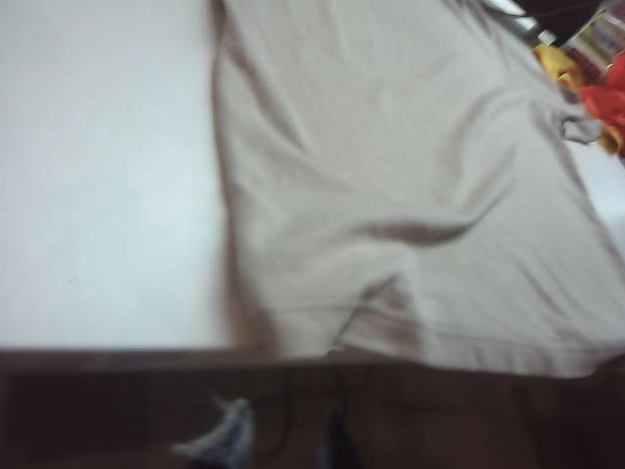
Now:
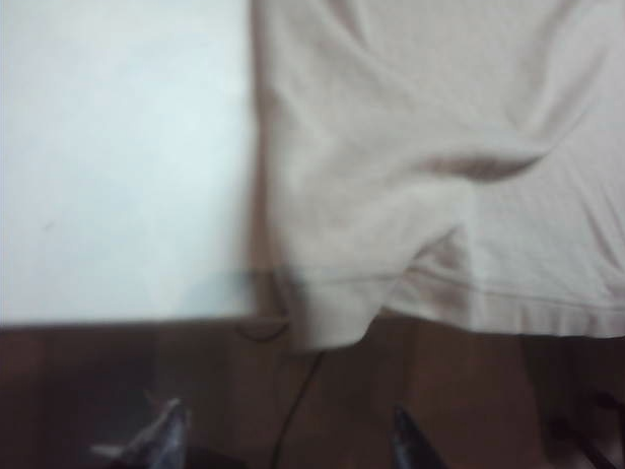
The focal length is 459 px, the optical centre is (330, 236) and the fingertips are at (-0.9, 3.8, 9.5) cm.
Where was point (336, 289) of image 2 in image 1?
[296, 315]
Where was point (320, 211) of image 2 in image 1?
[279, 261]
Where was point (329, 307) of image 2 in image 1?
[292, 328]
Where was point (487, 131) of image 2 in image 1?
[416, 206]
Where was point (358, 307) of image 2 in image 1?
[317, 329]
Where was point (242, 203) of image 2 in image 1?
[219, 263]
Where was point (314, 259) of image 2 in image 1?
[276, 294]
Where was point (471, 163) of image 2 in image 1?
[404, 229]
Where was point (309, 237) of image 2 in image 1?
[272, 279]
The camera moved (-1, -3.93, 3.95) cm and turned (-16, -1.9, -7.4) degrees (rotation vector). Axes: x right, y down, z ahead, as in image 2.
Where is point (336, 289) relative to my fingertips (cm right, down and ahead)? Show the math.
Same point in image 1: (296, 315)
Lens distortion: small
Corrected for the turn = (296, 315) rotated by (16, 1.9, 7.4) degrees = (310, 182)
Shift in y = 182 − 289 = -107 px
Pixels from centre = 182 − 236 = -54 px
Depth = (focal length × move down − pixels from centre × move ahead) ÷ shift = (459 × (-3.93) − (-54) × 3.95) ÷ (-107) = (-1803.87 − (-213.3)) ÷ (-107) = -1590.57 ÷ (-107) = 14.9 cm
Right of the camera = (x − centre x) × depth ÷ focal length = (336 − 330) × 14.9 ÷ 459 = 0.2 cm
Down from the camera = (y − centre y) × depth ÷ focal length = (289 − 236) × 14.9 ÷ 459 = 1.7 cm
From the fingertips = (right, down, depth) − fingertips = (0.2, 1.7, 14.9) − (-0.9, 3.8, 9.5) = (1.1, -2.1, 5.4) cm
Would closing now pinch that exact spot? no
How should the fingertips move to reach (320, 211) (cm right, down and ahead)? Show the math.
Same point in image 1: (279, 261)
Lens distortion: small
Corrected for the turn = (279, 261) rotated by (16, 1.9, 7.4) degrees = (299, 125)
Shift in y = 125 − 211 = -86 px
Pixels from centre = 125 − 236 = -111 px
Depth = (focal length × move down − pixels from centre × move ahead) ÷ shift = (459 × (-3.93) − (-111) × 3.95) ÷ (-86) = (-1803.87 − (-438.45)) ÷ (-86) = -1365.42 ÷ (-86) = 15.9 cm
Right of the camera = (x − centre x) × depth ÷ focal length = (320 − 330) × 15.9 ÷ 459 = -0.3 cm
Down from the camera = (y − centre y) × depth ÷ focal length = (211 − 236) × 15.9 ÷ 459 = -0.9 cm
From the fingertips = (right, down, depth) − fingertips = (-0.3, -0.9, 15.9) − (-0.9, 3.8, 9.5) = (0.6, -4.7, 6.4) cm
Would closing now pinch that exact spot? no
